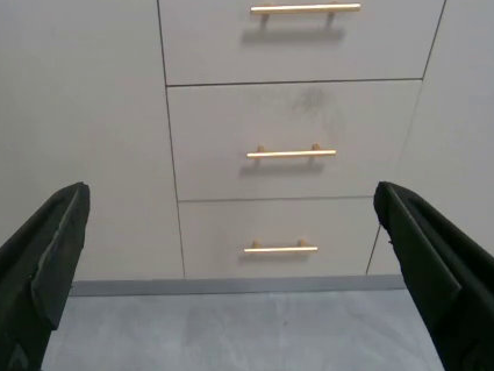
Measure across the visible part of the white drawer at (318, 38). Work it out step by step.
Physical size ~ 40.5 cm
Edges: (163, 38), (432, 38)
Size in pixels = 432 - 163 = 269 px
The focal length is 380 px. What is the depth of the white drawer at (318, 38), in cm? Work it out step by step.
Distance from the camera = focal length * physical size / size in pixels = 380 * 40.5 / 269 = 57.2 cm
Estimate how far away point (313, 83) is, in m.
0.61
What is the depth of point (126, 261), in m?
0.87
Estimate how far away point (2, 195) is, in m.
0.75
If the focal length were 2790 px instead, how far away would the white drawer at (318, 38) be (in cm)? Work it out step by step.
Distance from the camera = focal length * physical size / size in pixels = 2790 * 40.5 / 269 = 420.1 cm
